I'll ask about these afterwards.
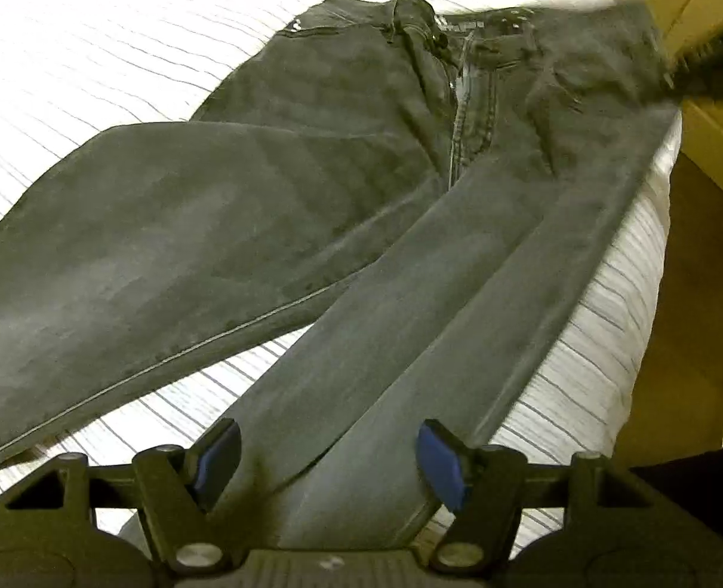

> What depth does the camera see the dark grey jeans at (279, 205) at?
305 millimetres
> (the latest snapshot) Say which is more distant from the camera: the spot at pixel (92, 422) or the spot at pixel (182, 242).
the spot at pixel (182, 242)
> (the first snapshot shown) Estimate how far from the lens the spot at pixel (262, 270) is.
290 millimetres
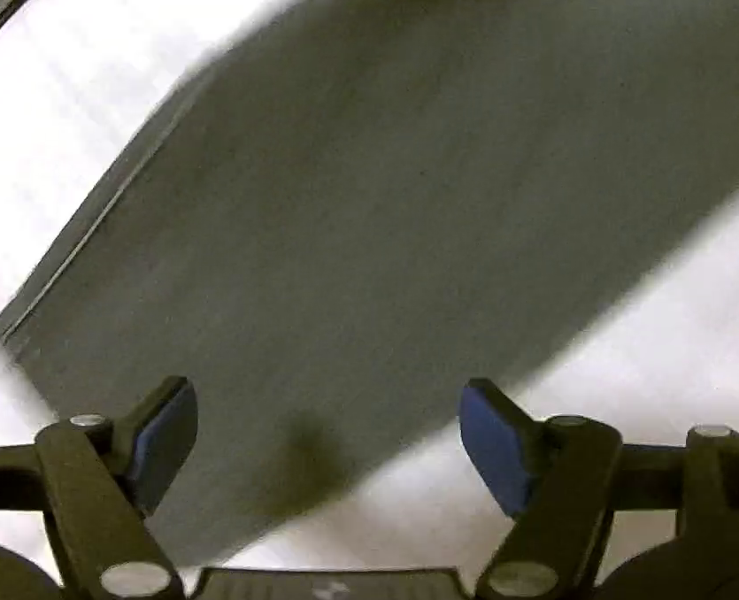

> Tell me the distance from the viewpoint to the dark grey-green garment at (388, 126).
244 millimetres
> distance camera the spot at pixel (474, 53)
234 millimetres
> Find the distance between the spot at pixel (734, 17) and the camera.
196 millimetres
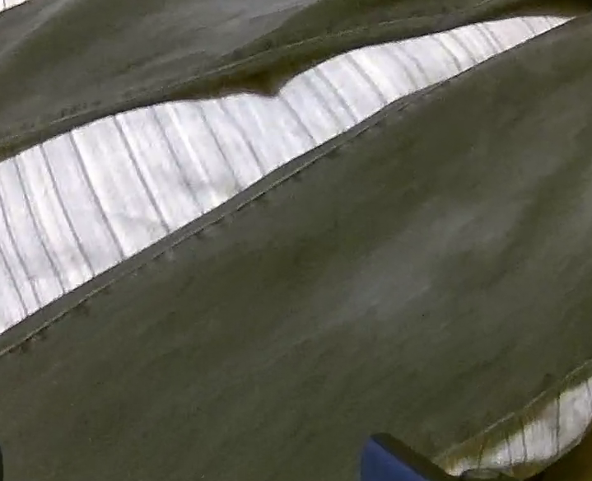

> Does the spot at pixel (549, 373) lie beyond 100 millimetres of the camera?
yes
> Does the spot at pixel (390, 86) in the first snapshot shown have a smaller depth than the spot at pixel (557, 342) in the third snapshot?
no
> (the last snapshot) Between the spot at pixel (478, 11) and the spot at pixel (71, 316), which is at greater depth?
the spot at pixel (478, 11)
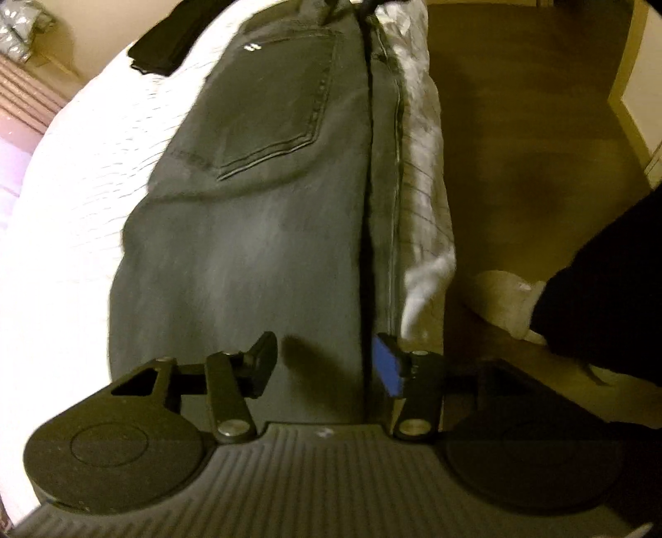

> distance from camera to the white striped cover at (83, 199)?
449 millimetres
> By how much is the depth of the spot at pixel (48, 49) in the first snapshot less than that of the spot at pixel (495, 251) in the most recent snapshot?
321 millimetres
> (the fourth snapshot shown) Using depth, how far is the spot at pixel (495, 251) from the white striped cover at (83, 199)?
957 millimetres
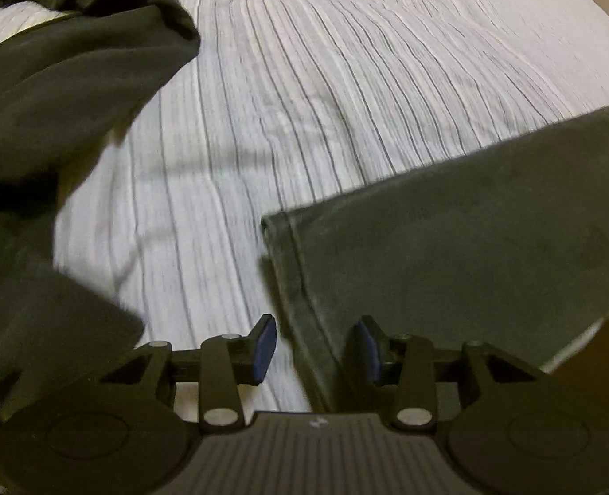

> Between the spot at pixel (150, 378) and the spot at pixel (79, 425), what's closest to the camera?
the spot at pixel (79, 425)
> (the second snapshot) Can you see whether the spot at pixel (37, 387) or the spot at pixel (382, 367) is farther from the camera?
the spot at pixel (37, 387)
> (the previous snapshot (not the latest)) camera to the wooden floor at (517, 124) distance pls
761 millimetres
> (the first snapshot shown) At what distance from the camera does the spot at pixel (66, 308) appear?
266 millimetres
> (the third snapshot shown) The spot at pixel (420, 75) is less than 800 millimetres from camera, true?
yes
